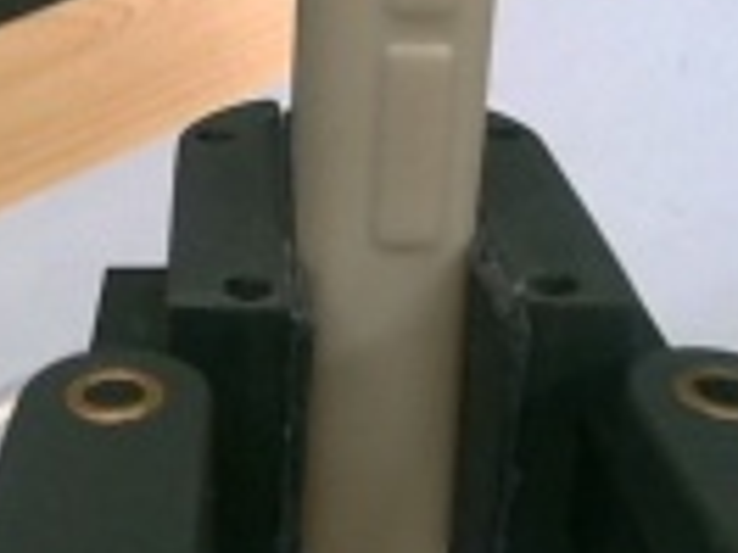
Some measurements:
Prompt: Please report the distance between the lens and the phone case at (388, 136). Reply in plain English.
Response: Roughly 8.2 centimeters.

Prompt: Could you tell me how far apart the phone case at (388, 136) and the point at (120, 8) really are? Reply in plain English.
Response: I get 32.1 centimeters.

Prompt: Quick one: the point at (114, 187) or the point at (377, 265), which is farther out from the camera? Reply in plain English.
Response: The point at (114, 187), it's more distant.

Prompt: Distance of the point at (58, 53) from the lens? Reply in plain English.
Response: The camera is 36.7 centimeters from the point at (58, 53).

